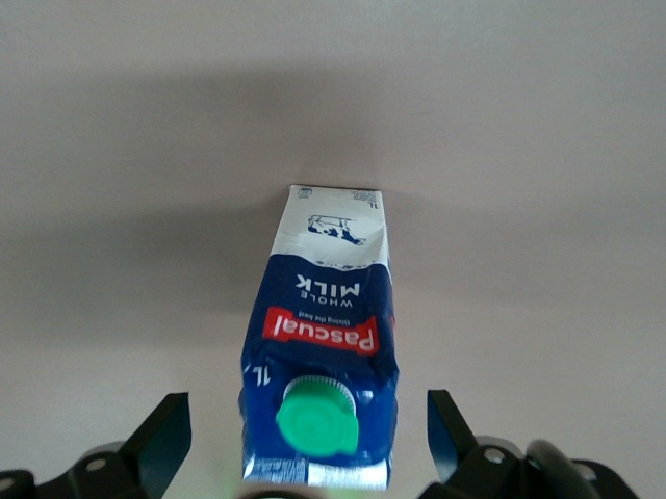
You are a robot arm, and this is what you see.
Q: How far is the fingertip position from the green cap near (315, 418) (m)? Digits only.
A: 0.008
